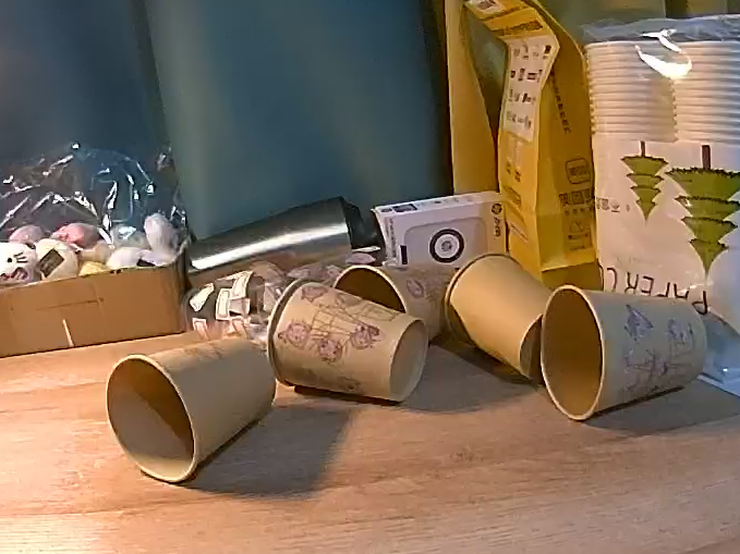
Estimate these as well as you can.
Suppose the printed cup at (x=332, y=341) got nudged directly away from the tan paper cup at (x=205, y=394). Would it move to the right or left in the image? right
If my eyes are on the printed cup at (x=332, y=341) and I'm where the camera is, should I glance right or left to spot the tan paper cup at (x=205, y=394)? left
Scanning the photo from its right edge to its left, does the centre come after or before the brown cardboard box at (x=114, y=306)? before
